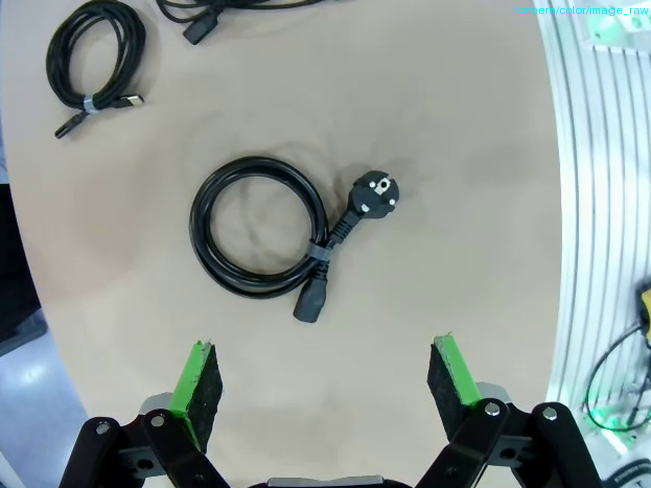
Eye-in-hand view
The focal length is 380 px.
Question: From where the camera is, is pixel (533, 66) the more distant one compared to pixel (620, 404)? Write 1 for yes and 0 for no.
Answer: 0

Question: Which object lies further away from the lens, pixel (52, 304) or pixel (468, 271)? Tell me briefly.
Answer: Pixel (52, 304) is further away.

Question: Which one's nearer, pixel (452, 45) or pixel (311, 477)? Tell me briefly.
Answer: Pixel (452, 45) is nearer the lens.

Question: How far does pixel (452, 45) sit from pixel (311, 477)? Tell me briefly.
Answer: About 19.4 inches.

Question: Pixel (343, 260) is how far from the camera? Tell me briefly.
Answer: 13.2 inches or so.

